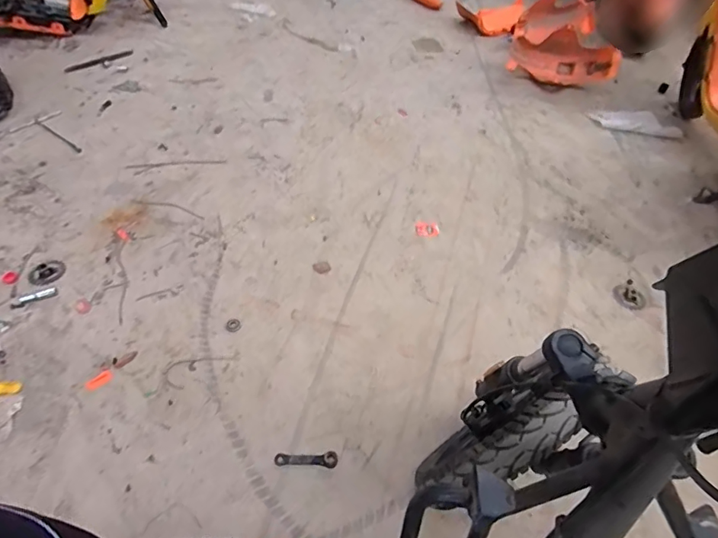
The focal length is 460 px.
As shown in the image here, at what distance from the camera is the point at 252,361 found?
1062 millimetres

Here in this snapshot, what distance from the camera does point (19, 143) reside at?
1.514 m

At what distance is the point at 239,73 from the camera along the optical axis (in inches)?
73.50

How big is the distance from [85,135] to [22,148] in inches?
7.46

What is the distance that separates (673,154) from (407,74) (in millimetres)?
1088

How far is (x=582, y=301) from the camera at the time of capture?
4.131ft

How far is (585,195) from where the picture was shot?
149.8 cm

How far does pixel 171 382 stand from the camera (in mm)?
1005

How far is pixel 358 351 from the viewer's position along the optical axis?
1.079 metres

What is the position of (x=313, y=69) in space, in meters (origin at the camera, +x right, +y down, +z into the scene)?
(-0.196, -0.854, 1.949)

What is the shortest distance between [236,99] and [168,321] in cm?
104.9

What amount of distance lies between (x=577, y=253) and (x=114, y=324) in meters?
1.265

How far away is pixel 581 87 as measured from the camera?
6.609 ft

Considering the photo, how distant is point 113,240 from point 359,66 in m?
1.273

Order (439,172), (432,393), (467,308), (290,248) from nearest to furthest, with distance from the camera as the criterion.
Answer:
(432,393), (467,308), (290,248), (439,172)

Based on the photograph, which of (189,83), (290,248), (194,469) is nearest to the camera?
(194,469)

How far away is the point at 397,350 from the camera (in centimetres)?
108.2

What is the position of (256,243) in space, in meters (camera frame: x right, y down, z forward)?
(-0.291, -0.072, 1.298)

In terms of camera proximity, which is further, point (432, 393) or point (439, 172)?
point (439, 172)

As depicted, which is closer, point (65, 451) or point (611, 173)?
point (65, 451)

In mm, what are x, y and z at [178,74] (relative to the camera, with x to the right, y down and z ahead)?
(-754, -814, 1908)

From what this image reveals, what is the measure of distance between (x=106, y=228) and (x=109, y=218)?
0.117ft

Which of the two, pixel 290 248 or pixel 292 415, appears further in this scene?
pixel 290 248
